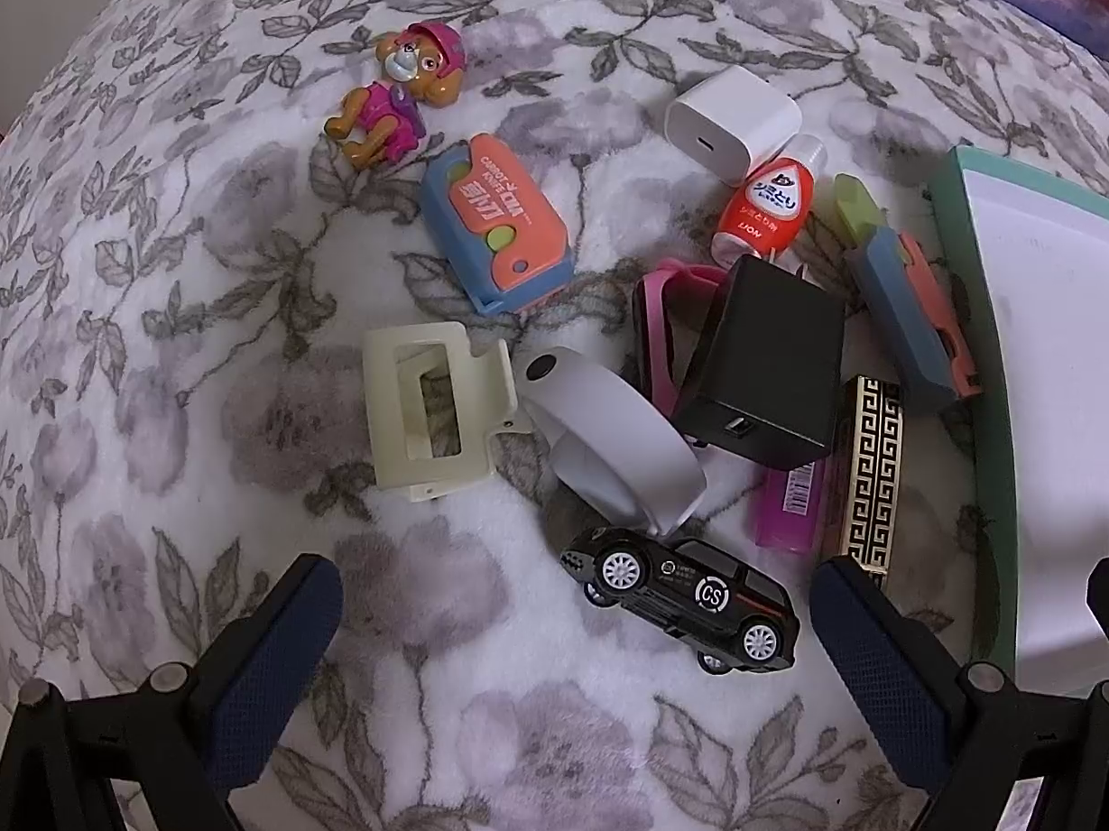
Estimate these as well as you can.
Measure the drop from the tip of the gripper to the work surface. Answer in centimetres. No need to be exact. 4
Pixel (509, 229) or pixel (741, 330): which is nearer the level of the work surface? pixel (509, 229)
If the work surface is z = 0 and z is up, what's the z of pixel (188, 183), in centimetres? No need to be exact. 0
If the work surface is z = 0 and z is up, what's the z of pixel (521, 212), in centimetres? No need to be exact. 2
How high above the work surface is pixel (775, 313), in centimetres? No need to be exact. 4
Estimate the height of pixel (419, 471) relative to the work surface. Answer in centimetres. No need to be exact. 3
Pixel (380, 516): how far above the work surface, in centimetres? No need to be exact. 0
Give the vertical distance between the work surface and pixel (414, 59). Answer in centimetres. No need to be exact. 3
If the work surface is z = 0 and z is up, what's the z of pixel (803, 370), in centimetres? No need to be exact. 4
